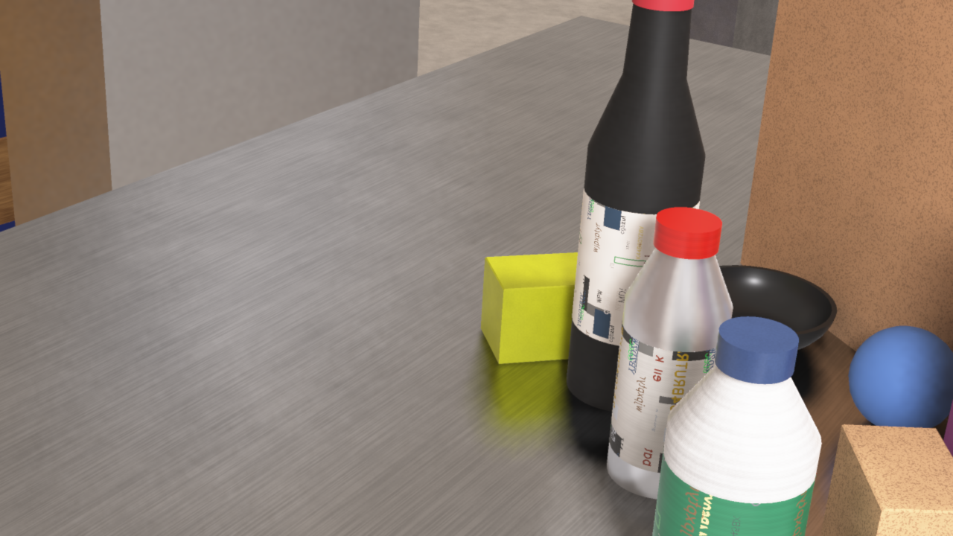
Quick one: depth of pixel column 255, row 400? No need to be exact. about 723 millimetres
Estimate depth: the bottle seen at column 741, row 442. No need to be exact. about 511 millimetres
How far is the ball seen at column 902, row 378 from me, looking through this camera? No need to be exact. about 695 millimetres
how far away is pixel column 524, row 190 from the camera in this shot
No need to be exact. about 1016 millimetres
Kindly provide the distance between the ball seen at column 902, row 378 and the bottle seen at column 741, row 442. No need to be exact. about 218 millimetres
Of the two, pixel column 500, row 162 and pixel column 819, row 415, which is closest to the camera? pixel column 819, row 415
